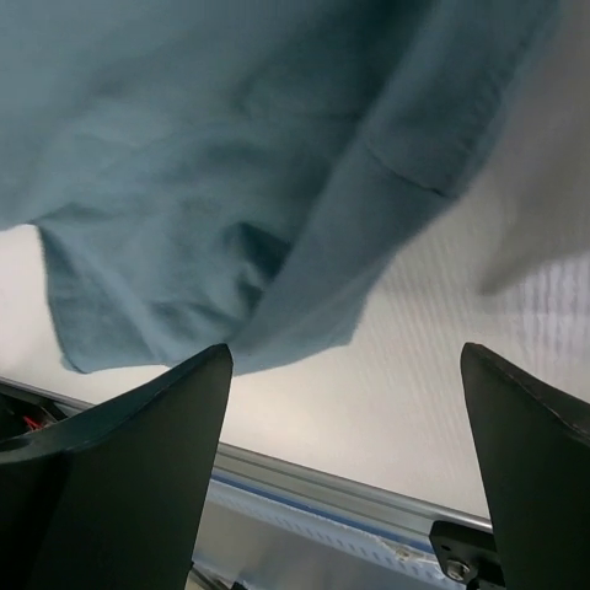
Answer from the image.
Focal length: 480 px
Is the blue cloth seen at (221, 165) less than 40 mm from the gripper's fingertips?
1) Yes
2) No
2)
